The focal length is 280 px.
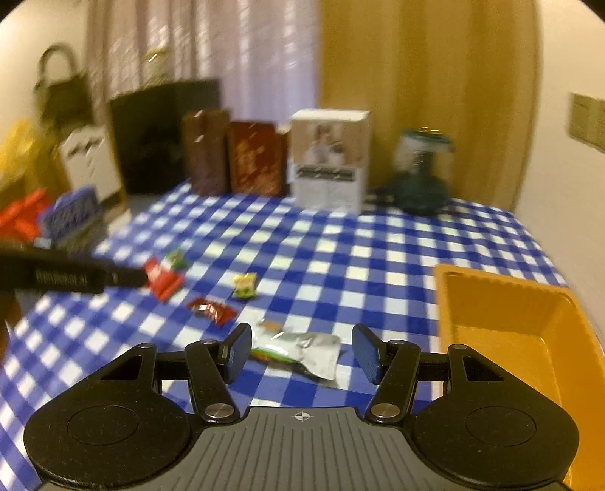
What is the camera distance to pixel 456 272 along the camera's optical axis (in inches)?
10.82

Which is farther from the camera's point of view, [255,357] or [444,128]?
[444,128]

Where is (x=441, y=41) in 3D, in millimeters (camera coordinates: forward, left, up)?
(402, -293, 459)

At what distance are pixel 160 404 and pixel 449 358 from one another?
0.085 m

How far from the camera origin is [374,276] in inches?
14.84

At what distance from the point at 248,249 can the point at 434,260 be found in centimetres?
29.1

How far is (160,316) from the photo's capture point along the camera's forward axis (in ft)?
1.020

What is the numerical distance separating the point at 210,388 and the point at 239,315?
0.264m

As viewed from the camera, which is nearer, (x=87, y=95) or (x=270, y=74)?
(x=270, y=74)

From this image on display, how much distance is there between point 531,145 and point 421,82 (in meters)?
0.313

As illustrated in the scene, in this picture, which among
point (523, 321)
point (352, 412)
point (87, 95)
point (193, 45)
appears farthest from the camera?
point (87, 95)

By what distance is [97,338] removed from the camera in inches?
10.55

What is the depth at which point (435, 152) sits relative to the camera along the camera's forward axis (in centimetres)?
45.2

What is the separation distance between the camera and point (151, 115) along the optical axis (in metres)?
0.698

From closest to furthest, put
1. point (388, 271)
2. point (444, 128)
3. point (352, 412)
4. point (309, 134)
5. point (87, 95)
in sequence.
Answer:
point (352, 412) < point (388, 271) < point (309, 134) < point (444, 128) < point (87, 95)

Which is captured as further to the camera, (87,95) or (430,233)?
(87,95)

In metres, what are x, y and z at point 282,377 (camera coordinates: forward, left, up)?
(0.251, 0.018, -0.111)

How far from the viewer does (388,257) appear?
41.5 centimetres

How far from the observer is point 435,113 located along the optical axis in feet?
1.645

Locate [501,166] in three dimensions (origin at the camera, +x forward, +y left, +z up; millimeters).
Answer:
(520, -476, 225)

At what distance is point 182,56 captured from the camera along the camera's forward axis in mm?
1180

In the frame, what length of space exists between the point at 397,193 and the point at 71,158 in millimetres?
1392

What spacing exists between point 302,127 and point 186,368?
0.470 meters
